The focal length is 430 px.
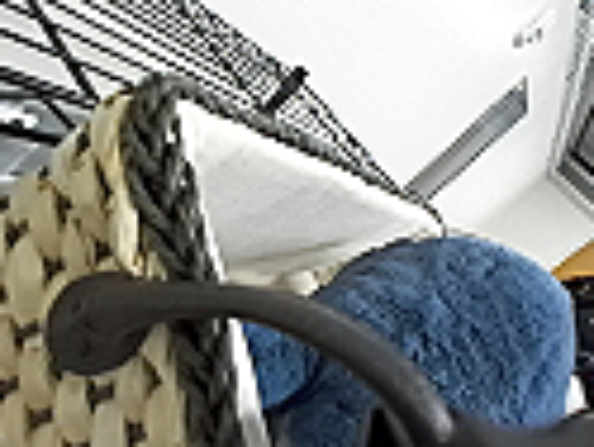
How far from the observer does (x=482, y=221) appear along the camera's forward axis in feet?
12.819

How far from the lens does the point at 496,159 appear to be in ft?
7.907

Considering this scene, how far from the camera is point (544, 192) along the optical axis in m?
3.822

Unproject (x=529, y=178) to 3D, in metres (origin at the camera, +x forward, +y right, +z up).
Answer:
(3.585, 2.022, 0.392)

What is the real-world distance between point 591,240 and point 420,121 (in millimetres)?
3110

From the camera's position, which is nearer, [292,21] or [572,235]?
[292,21]

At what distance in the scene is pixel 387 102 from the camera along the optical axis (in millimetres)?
1193

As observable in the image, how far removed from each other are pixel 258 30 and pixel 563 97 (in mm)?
2097

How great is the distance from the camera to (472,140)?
1.881 meters

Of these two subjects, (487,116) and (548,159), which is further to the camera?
(548,159)

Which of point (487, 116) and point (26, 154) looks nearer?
point (26, 154)

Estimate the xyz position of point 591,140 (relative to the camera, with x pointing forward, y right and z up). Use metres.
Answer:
(3.447, 2.482, 0.702)

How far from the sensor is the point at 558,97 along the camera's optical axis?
2134mm

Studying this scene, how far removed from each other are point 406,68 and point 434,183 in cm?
105.7

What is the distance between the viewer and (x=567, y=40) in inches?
62.11

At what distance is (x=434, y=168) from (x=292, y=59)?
122.6cm

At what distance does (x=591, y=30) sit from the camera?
153.4cm
